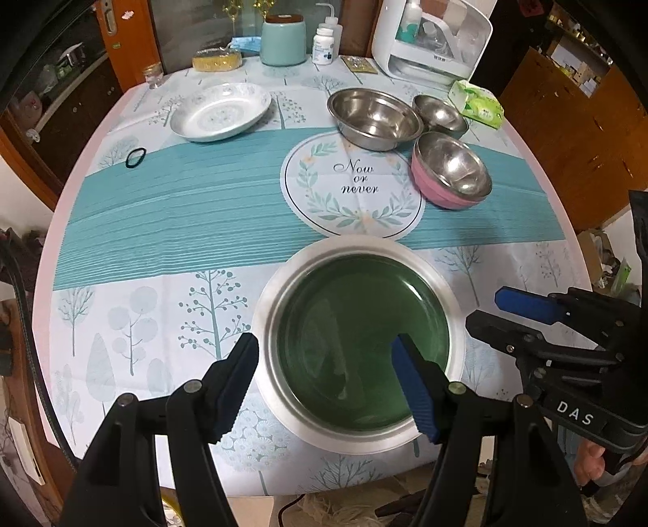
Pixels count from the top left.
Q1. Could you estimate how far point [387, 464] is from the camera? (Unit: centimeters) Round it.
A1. 20 cm

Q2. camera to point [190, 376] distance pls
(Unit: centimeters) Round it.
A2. 21 cm

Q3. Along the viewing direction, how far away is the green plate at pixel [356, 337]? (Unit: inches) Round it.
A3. 9 in

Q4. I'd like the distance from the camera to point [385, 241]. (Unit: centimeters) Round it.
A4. 27 cm

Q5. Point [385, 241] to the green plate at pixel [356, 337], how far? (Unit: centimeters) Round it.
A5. 11 cm

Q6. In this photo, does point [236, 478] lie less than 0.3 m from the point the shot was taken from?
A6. yes

